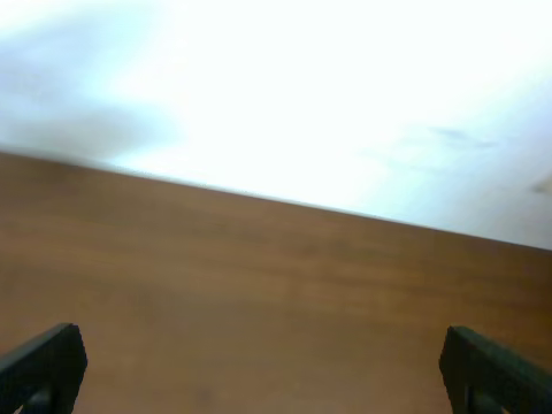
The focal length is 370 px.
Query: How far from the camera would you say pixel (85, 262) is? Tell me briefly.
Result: Looks like 44.3cm.
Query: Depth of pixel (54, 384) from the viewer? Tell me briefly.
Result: About 8.0cm.
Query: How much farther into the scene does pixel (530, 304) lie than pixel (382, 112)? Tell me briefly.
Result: Roughly 15.8cm.
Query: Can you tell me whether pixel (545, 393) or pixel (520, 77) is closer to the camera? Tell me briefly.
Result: Pixel (545, 393) is closer.
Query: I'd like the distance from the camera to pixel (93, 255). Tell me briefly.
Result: It's about 44.9cm away.
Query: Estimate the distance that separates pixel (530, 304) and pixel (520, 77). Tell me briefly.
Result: My estimate is 35.6cm.
